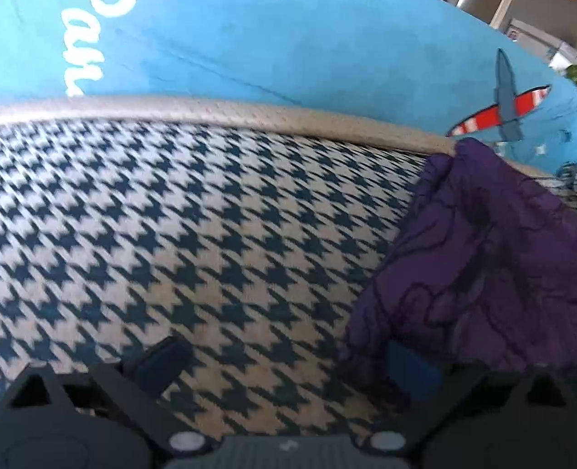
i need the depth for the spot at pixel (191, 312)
About 16.4 cm.
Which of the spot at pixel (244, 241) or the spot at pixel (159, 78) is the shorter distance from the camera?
The spot at pixel (244, 241).
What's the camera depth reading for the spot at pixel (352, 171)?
About 27.4 cm.
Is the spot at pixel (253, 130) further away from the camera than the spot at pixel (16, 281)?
Yes.
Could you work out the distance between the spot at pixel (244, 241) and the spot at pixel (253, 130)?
About 12.8 cm.
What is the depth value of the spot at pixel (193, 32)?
About 25.1 cm.
